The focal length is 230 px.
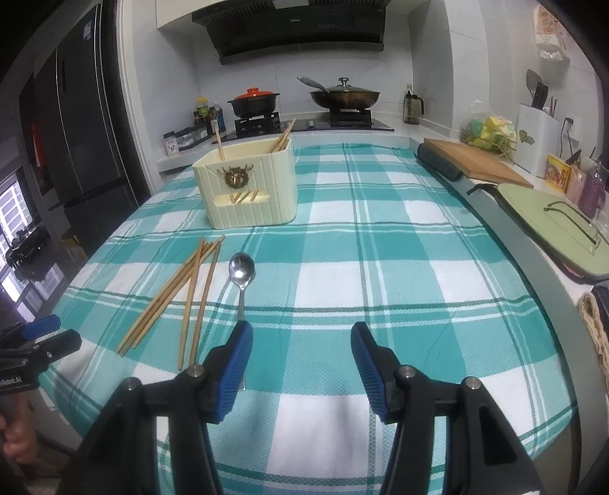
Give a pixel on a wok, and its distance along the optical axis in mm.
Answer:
(345, 95), 747 mm

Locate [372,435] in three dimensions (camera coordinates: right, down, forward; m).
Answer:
(0.057, 0.136, 0.142)

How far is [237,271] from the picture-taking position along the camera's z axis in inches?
11.37

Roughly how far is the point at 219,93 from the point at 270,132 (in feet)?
2.112

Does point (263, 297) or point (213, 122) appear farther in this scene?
point (213, 122)

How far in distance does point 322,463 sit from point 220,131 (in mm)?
1460

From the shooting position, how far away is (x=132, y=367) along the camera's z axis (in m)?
0.198

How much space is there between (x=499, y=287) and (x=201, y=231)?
1.616 ft

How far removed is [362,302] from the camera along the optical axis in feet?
0.823

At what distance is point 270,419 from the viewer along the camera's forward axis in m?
0.163

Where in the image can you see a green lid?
[560,228]

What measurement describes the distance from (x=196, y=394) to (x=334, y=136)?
828mm

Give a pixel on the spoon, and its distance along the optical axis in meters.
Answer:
(241, 281), 0.288 meters

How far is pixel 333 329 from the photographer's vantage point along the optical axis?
0.752 feet

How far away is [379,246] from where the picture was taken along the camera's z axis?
1.054ft

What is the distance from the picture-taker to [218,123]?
1.122 metres

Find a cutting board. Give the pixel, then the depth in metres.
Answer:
[476,162], 0.399 metres

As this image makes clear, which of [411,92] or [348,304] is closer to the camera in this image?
[348,304]

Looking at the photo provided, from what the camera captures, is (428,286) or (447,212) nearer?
(428,286)

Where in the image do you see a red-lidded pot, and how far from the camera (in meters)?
(253, 101), 0.836 meters

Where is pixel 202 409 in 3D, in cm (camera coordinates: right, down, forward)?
(-3.3, 4.8, 6.2)

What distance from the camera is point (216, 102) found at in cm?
105.9

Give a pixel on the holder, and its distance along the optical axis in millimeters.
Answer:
(247,186), 344 millimeters
